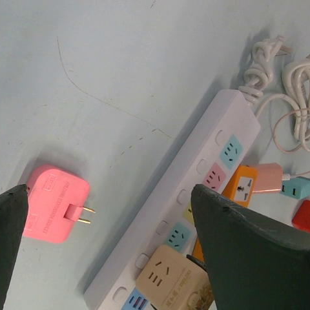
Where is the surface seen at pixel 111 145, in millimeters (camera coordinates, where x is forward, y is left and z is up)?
(282, 45, 10)

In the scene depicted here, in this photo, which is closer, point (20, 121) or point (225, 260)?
point (225, 260)

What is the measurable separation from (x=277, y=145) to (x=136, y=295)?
1.097 ft

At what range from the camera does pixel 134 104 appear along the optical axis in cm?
28.9

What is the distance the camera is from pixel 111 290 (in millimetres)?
284

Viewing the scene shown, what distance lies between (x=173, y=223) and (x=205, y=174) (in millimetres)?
68

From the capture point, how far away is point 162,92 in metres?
0.31

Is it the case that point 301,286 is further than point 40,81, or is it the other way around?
point 40,81

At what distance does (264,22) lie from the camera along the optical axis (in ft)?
1.31

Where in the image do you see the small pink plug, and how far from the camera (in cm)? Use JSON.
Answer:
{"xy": [56, 203], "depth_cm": 23.7}

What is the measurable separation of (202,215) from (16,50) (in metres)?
0.18

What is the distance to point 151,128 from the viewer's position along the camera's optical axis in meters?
0.31

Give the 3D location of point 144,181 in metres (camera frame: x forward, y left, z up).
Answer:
(0.321, 0.014, -0.031)

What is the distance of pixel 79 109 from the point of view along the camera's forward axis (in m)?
0.25

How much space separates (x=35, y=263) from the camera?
0.830 ft

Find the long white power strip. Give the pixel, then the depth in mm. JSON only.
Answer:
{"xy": [198, 174], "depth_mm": 331}

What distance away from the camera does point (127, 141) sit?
0.29 m

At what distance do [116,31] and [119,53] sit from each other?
0.02m

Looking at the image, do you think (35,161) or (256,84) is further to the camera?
(256,84)
